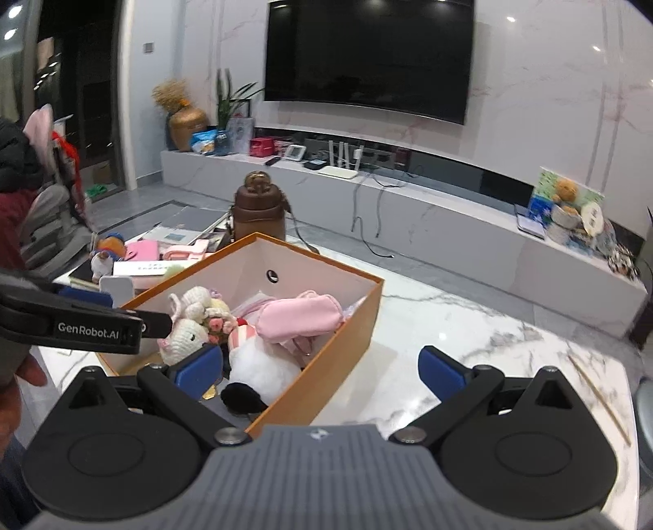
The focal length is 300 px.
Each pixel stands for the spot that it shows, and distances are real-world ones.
Operator: Can you estimate how far the spot at pixel <208, 148> is from the spot at pixel <389, 357>? Roughly is fine. Use a full sentence.
Robot: A string stretched from the spot at pixel <389, 357> to the spot at pixel <208, 148> would measure 2.0 m.
Operator: how far is it the spot at pixel <108, 473> to the spot at pixel <307, 168>
Roughly is fine. Use a full sentence.
Robot: distance from the spot at pixel <108, 473> to the spot at pixel <307, 168> is roughly 1.7 m
Operator: Is the camera closer to the spot at pixel <307, 168> than to the spot at pixel <368, 104>?
Robot: nope
Operator: I want to know how far the spot at pixel <208, 148> is from the camera. Roughly is fine. Use a full sentence.
Robot: Measured from the camera, the spot at pixel <208, 148> is 1.9 m away.
